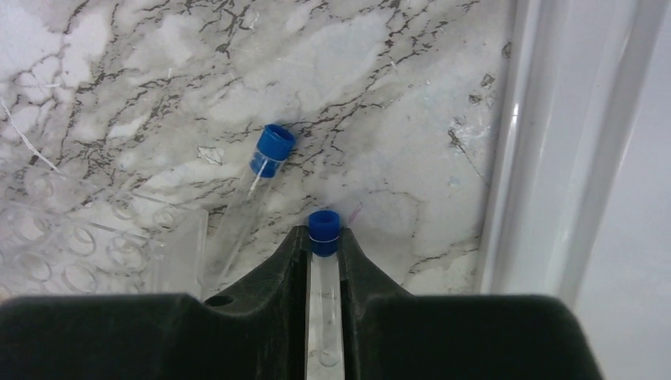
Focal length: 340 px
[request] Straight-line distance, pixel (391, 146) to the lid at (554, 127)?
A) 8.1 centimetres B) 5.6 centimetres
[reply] B
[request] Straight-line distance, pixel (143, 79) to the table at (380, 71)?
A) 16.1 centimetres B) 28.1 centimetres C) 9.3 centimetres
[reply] C
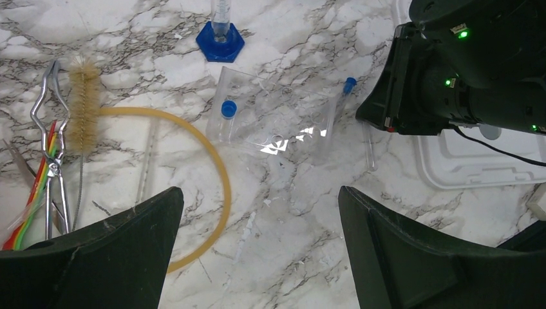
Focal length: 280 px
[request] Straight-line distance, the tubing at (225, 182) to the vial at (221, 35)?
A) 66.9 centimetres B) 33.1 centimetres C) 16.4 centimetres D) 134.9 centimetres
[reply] C
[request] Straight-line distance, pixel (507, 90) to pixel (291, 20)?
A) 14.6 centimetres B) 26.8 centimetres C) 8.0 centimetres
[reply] B
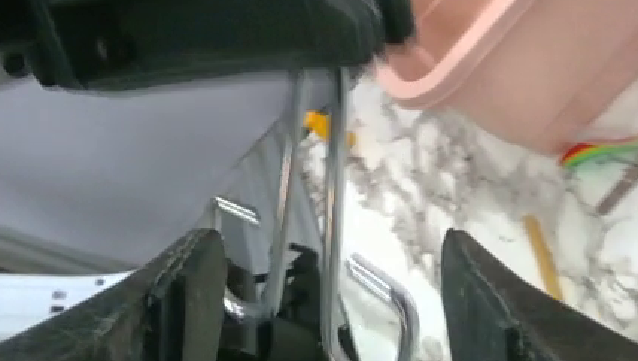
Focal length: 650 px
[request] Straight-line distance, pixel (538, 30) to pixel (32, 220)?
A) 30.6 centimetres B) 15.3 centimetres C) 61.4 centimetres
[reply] C
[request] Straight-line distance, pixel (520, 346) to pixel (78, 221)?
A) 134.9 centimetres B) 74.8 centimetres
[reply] B
